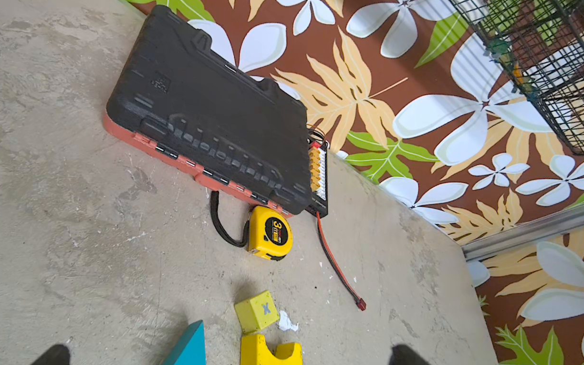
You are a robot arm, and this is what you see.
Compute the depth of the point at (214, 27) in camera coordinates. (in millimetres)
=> Close to 497 millimetres.
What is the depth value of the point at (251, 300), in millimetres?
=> Roughly 324 millimetres.
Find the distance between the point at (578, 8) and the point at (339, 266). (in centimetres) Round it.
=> The distance is about 42 centimetres.
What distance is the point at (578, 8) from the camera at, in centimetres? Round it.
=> I'd estimate 47 centimetres.
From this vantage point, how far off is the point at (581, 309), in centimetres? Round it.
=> Maybe 74 centimetres.
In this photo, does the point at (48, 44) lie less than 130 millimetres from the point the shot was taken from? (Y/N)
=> N
